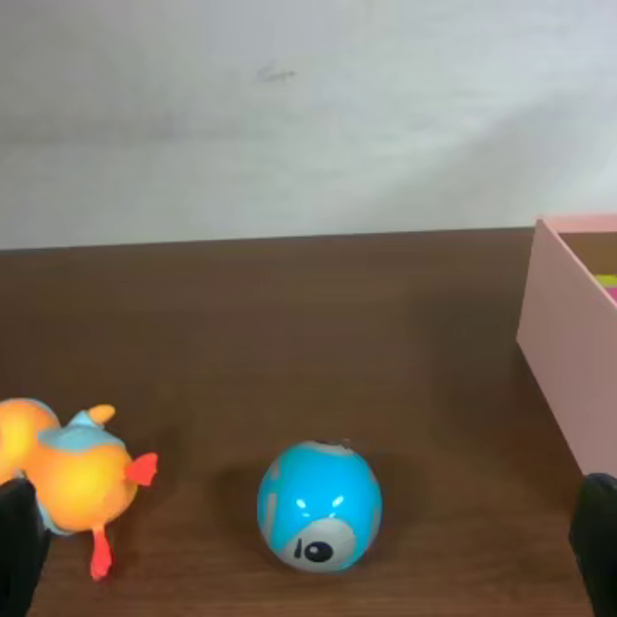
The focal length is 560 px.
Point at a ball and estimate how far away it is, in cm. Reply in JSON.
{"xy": [319, 504], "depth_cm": 24.1}
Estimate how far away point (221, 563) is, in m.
0.276
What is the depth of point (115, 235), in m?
0.622
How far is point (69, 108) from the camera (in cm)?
55.3
